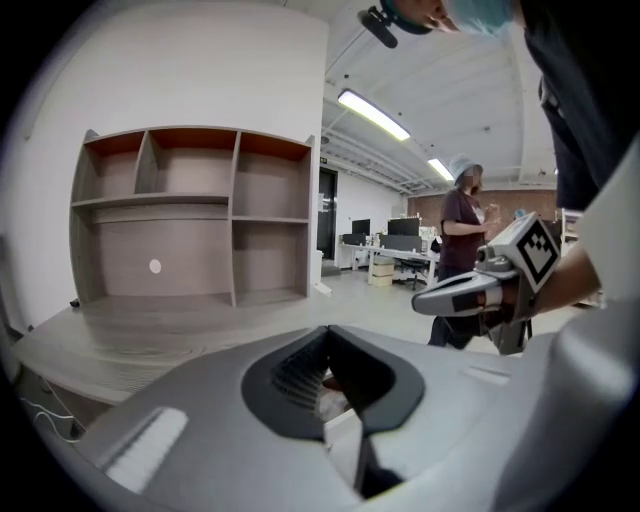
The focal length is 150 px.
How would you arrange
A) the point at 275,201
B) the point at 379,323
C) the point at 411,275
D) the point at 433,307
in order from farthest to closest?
the point at 411,275, the point at 379,323, the point at 275,201, the point at 433,307

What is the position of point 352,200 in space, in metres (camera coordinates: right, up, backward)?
(0.832, 1.463, -3.956)

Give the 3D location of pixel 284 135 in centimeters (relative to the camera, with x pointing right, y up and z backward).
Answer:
(-15.8, 50.1, -53.2)

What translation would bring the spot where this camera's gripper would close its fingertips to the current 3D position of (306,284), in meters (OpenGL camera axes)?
(-0.064, -0.057, -0.423)

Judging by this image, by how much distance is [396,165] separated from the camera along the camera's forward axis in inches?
124.98

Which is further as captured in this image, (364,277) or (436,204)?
(436,204)

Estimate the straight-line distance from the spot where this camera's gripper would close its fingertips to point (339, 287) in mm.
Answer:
2811

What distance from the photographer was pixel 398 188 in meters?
4.38

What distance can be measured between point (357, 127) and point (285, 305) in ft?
9.80

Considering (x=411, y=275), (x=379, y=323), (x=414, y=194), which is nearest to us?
(x=379, y=323)

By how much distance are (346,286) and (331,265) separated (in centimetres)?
98.8

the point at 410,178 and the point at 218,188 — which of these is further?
the point at 410,178

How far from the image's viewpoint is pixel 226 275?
49.9 centimetres

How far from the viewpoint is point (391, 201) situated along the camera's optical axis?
466.2cm

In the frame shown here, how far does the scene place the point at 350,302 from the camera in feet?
7.17

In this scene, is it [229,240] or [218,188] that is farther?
[218,188]

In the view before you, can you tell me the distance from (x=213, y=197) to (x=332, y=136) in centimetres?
275.5

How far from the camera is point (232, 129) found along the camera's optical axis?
1.103 ft

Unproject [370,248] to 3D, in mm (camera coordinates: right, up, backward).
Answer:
(934, 104, -2831)

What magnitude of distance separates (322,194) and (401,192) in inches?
125.88

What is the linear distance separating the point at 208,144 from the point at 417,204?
5820mm

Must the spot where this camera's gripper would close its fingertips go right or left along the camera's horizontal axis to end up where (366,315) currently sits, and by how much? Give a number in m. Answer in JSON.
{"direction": "right", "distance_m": 0.554}

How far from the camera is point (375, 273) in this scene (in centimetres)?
295.0

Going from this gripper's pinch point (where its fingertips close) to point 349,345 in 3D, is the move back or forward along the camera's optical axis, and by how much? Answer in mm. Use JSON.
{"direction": "back", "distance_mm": 33}

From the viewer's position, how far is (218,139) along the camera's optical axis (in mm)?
365

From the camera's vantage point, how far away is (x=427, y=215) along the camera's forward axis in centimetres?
435.5

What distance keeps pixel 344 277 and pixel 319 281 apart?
7.991 ft
